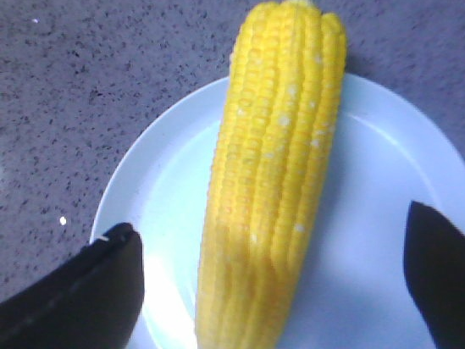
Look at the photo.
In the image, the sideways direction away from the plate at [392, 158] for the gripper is left.
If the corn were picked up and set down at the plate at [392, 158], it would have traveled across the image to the right.
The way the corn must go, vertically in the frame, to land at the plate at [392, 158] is down.
